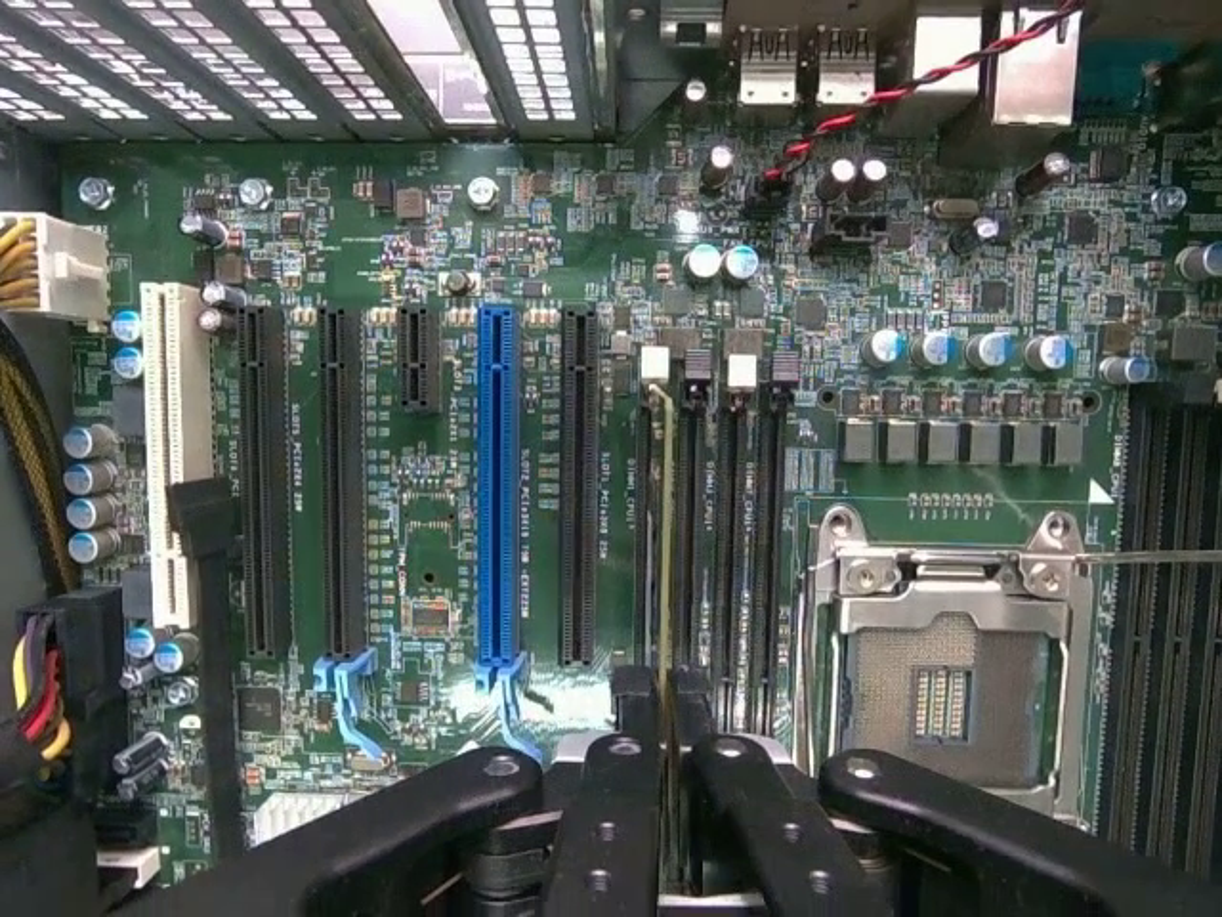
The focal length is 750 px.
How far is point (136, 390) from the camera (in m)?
0.19
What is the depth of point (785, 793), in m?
0.10
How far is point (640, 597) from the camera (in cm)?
19.9
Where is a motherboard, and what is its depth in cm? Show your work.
Pixel: (548, 415)
Endpoints: (119, 510), (1124, 453)
Size in pixels = √((1124 - 119)² + (510 - 453)²) = 1007 px
Physical size ≈ 26.7 cm
Distance = focal length · physical size / size in pixels = 750 · 26.7 / 1007 = 19.9 cm
